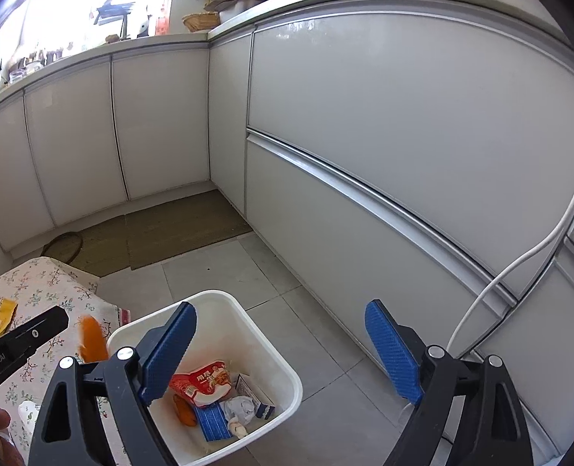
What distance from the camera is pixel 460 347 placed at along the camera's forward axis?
0.848ft

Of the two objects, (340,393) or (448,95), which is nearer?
(448,95)

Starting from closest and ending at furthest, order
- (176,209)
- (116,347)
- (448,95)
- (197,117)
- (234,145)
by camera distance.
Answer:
(448,95), (116,347), (234,145), (197,117), (176,209)

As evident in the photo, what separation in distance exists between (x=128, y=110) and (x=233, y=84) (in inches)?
17.18

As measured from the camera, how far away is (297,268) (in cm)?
61.8

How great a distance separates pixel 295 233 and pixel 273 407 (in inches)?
15.68

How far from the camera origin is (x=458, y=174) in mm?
226

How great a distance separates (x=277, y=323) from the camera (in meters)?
0.597

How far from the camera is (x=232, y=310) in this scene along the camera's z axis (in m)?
0.336

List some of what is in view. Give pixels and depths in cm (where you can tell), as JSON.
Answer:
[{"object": "white cable", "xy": [519, 260]}, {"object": "red snack packet", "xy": [203, 383], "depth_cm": 37.7}, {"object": "small box", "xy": [257, 398], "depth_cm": 38.0}, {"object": "brown mat", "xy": [182, 226], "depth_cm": 88.3}, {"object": "blue wrapper", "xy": [211, 421], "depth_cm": 33.2}]

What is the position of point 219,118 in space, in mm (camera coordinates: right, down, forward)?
(-249, -432, 782)

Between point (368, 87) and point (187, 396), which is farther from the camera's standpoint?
point (187, 396)

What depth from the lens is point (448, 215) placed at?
25.3 cm

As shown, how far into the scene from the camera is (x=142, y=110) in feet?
2.287

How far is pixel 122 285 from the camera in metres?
0.618

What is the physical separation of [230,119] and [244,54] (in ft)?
0.779

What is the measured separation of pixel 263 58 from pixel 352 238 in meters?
0.482

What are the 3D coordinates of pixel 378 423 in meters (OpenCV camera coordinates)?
(0.217, 0.436, 0.377)
